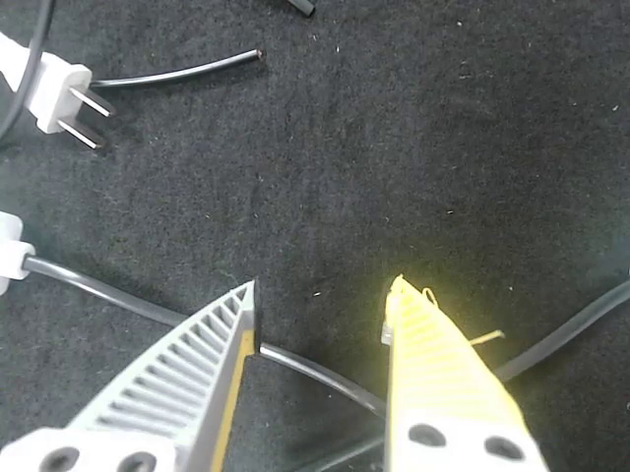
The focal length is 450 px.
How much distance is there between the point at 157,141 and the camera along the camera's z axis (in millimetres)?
158

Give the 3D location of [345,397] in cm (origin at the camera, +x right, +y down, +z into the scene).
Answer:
(1.3, 5.5, 14.6)

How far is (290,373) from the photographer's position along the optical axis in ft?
0.483

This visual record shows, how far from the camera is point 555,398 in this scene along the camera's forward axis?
0.145 meters

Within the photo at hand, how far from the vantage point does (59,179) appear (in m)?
0.157

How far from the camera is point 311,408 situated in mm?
146

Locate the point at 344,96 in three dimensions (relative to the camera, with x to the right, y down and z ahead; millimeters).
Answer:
(14, -47, 158)

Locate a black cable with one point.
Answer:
[305,365]

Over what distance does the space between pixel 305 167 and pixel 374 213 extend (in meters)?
0.029

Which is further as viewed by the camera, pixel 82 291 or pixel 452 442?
pixel 82 291

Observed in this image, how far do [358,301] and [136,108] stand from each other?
103 millimetres

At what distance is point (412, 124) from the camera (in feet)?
0.513

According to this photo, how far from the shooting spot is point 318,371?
0.144 m

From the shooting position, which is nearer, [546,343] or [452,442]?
[452,442]

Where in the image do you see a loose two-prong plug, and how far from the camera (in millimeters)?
(52, 90), 142 millimeters

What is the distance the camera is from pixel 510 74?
15.8 cm

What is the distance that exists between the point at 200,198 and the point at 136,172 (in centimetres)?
2.4

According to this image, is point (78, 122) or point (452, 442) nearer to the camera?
point (452, 442)

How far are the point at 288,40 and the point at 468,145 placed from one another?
0.073 m
